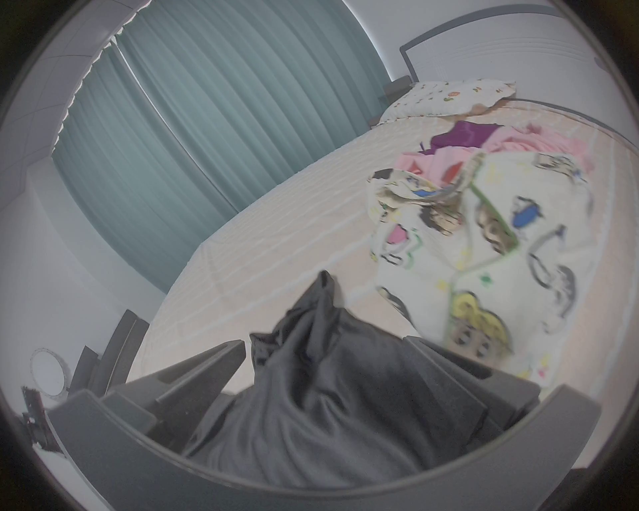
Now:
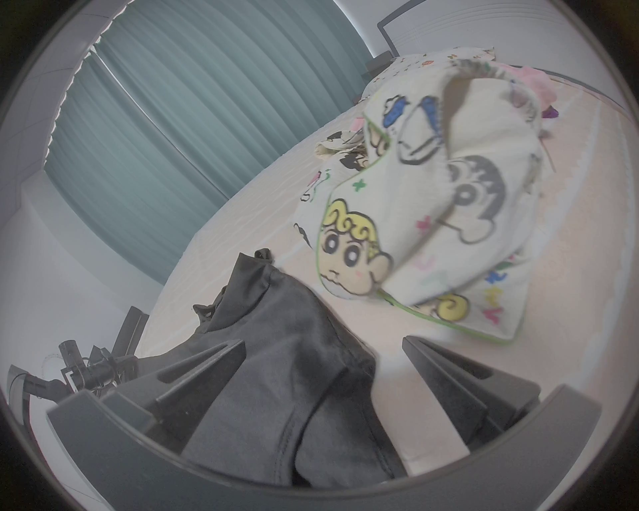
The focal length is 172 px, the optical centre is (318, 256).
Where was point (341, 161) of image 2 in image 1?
[421, 217]
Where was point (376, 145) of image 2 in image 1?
[483, 225]
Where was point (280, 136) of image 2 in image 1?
[295, 154]
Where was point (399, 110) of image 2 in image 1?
[530, 218]
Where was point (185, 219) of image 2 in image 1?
[191, 227]
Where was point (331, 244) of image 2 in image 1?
[464, 338]
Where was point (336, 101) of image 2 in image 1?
[353, 123]
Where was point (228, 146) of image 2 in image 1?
[242, 158]
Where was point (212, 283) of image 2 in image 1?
[237, 315]
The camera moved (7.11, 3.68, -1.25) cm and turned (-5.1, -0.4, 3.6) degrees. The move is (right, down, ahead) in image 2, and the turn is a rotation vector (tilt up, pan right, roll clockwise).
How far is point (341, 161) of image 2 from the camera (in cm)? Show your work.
Same point in image 1: (421, 217)
Lens distortion: too large to triangulate
Estimated depth: about 15.5 cm
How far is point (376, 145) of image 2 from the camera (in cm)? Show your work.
Same point in image 1: (483, 225)
Lens distortion: too large to triangulate
Estimated depth: about 9.6 cm
